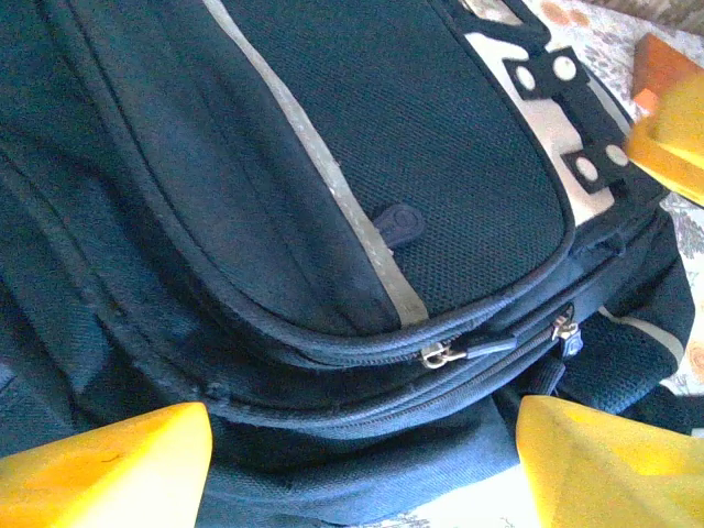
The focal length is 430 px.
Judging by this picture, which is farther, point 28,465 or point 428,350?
point 428,350

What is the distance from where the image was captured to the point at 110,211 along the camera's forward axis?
135mm

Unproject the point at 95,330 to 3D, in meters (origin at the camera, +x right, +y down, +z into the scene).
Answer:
(-0.083, 0.021, 0.135)

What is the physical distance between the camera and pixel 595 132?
9.04 inches

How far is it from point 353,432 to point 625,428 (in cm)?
9.1

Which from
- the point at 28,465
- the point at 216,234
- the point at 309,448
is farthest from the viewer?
the point at 309,448

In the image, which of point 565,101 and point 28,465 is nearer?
point 28,465

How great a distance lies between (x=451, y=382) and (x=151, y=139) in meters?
0.126

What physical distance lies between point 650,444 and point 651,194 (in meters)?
0.201

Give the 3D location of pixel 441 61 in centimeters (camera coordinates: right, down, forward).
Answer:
(3.8, -8.9, 18.7)

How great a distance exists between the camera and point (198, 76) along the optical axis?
0.141m

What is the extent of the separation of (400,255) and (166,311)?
7.5 centimetres

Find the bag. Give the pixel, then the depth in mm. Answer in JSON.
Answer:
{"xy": [330, 166], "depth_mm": 138}

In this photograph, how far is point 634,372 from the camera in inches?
8.63

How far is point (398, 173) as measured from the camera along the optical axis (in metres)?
0.153

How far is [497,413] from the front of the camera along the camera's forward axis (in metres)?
0.186

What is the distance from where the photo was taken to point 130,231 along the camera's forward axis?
0.445 ft

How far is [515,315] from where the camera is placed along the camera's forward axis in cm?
16.5
